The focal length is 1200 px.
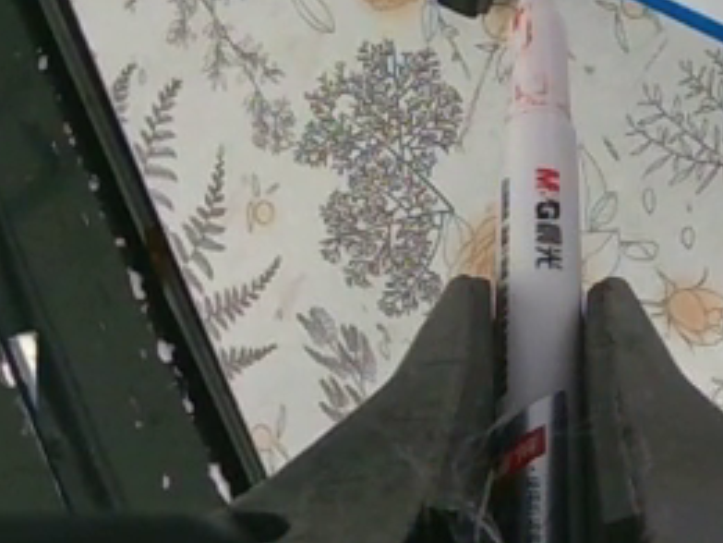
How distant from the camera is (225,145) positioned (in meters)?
0.410

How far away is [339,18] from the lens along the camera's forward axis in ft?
1.268

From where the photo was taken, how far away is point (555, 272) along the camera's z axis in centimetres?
12.8

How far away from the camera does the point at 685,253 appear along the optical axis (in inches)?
13.17

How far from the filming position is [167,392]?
0.425 meters

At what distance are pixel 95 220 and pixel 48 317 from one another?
4.1 cm

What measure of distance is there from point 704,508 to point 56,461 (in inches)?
15.55

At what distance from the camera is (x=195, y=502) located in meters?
0.421

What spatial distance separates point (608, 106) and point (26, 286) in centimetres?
22.6

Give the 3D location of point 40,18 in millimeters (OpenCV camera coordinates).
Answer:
(-115, -93, 453)

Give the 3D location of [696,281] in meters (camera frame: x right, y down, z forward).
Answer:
(0.096, 0.003, 0.334)

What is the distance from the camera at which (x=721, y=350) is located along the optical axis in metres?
0.331

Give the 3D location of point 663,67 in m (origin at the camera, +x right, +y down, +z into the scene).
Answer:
(0.087, -0.059, 0.335)

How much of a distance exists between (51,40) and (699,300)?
256 mm

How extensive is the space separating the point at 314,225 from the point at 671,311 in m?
0.121

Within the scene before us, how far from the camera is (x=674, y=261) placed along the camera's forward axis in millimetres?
336

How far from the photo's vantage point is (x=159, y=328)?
1.402ft

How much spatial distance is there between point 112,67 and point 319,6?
8.4 centimetres
